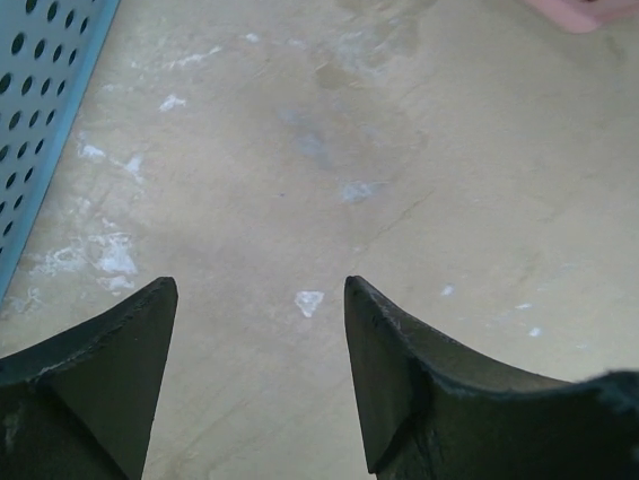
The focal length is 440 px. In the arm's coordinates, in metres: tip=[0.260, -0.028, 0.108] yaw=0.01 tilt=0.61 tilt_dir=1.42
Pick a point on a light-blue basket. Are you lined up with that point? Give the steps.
Light-blue basket: pixel (15, 11)
Where the gripper would land if it went straight down: (246, 218)
Offset right in the picture ≈ -0.077 m
Offset up in the picture ≈ 0.088 m
Picture right, in the arm's axes = (cos(yaw), sin(yaw)) = (cos(0.01), sin(0.01)) = (1.000, 0.010)
Picture up, in the arm's axes = (-sin(yaw), cos(yaw)) = (-0.010, 1.000)
Move = offset right × picture right + offset up × picture up = -0.077 × (1.000, 0.010) + 0.088 × (-0.010, 1.000) = (-0.078, 0.087) m
Goal = tip + move = (0.260, -0.028) + (-0.078, 0.087) = (0.182, 0.059) m
Distance to move = √((-0.078)² + 0.087²) = 0.117 m
Lined up (within 0.02 m)? 0.117 ≥ 0.02, so no
